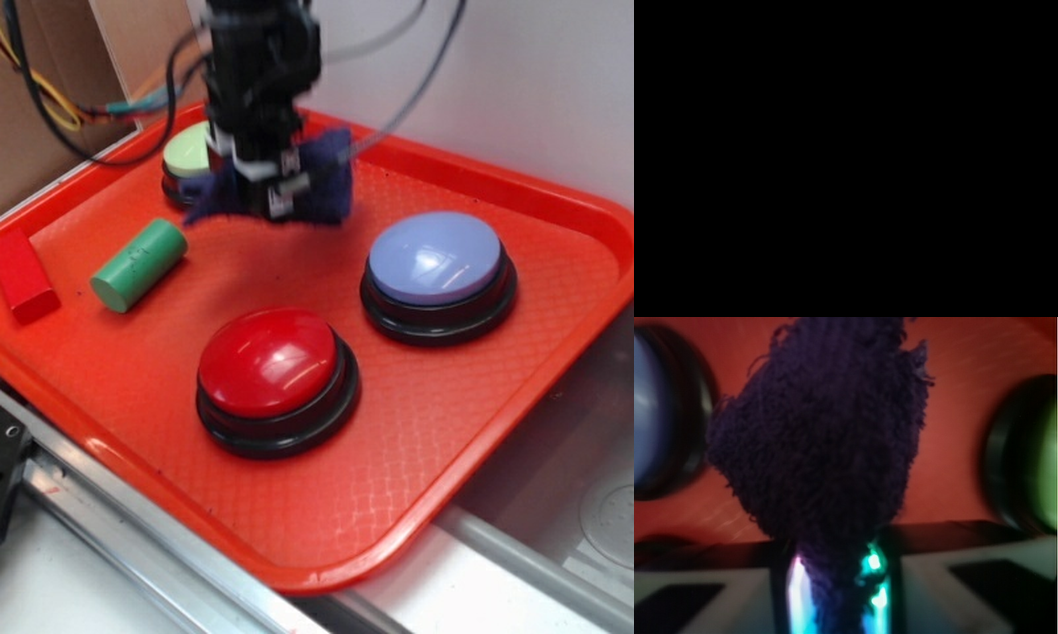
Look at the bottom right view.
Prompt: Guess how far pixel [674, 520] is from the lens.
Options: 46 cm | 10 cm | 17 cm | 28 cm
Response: 10 cm

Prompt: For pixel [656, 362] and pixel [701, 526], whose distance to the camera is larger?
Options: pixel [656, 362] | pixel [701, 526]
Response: pixel [701, 526]

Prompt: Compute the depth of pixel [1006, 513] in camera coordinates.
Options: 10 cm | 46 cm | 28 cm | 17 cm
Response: 10 cm

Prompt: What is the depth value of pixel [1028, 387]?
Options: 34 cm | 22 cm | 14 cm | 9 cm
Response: 9 cm

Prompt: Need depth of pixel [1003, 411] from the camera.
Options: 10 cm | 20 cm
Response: 10 cm

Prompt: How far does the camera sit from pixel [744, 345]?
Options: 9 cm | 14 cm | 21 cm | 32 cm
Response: 9 cm

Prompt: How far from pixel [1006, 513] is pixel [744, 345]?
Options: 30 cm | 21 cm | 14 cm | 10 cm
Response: 14 cm

